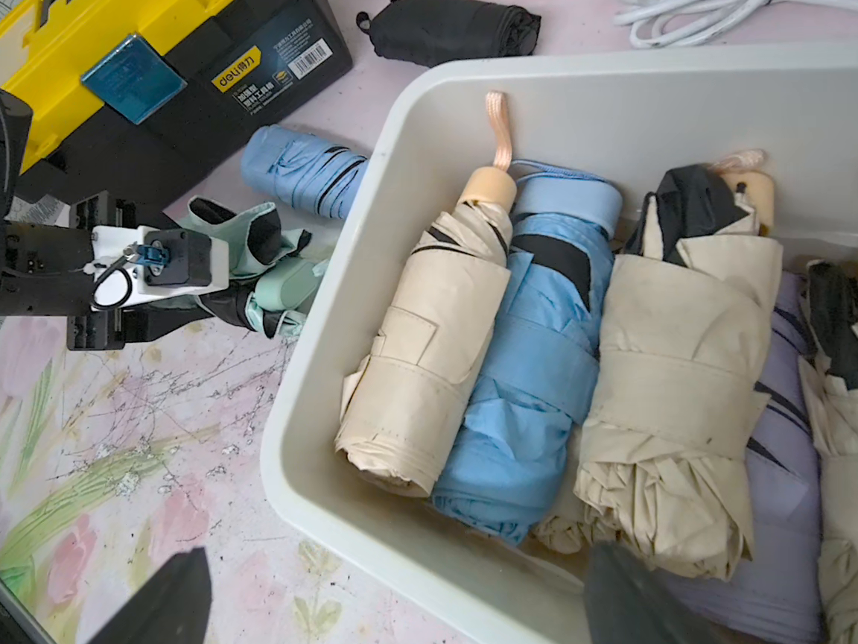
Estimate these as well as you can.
What tool-frame translation puts the tip on the white storage box seen at x=748, y=93?
[A] 13.6 cm to the right / 6.5 cm down / 14.2 cm forward
[B] 13.6 cm to the left / 6.5 cm up / 14.2 cm forward
[C] 13.6 cm to the right / 6.5 cm up / 14.2 cm forward
[D] 13.6 cm to the left / 6.5 cm down / 14.2 cm forward
C
The beige umbrella seen at x=410, y=385: how far in front of the fingers, along the direction the hand points?
[A] 11.3 cm
[B] 5.8 cm
A
How far must the arm move sideways so the gripper is aligned with the beige umbrella seen at x=410, y=385? In centimeters, please.
0.7 cm to the right
